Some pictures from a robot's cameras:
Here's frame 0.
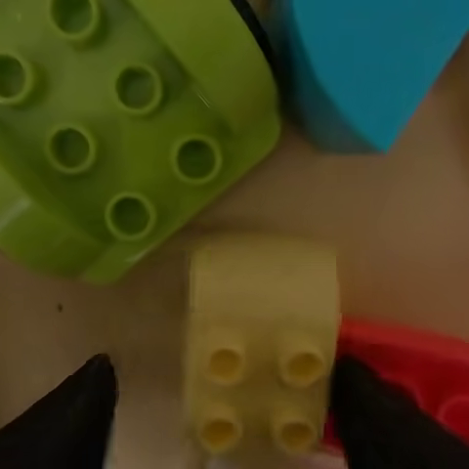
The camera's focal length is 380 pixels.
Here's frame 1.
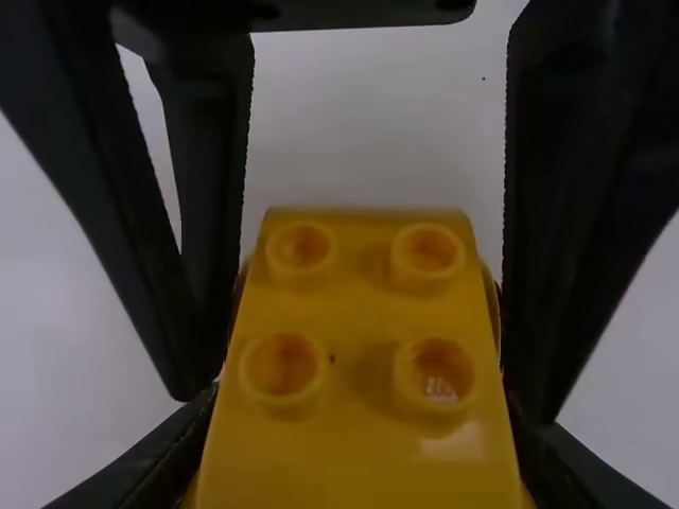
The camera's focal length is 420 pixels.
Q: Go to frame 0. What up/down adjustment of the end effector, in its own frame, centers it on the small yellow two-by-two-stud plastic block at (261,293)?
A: up by 2.7 cm
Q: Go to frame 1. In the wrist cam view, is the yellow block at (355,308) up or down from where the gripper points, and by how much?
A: up by 4.1 cm
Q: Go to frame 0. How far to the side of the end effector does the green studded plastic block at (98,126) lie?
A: left by 2.3 cm
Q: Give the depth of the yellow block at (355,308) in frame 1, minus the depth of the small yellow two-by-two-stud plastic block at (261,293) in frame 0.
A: -2.1 cm
